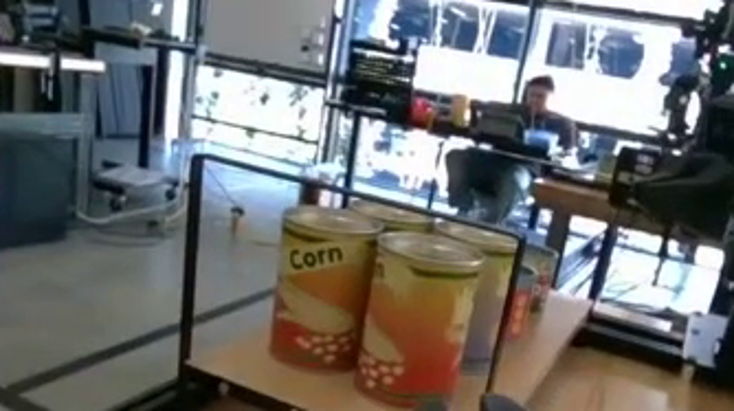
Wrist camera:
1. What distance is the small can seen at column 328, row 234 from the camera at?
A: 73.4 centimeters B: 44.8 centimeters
B
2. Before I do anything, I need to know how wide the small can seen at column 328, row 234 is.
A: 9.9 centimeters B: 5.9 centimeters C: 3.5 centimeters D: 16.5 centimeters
B
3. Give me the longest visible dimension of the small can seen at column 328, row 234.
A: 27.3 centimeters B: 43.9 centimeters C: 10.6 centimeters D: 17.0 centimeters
C
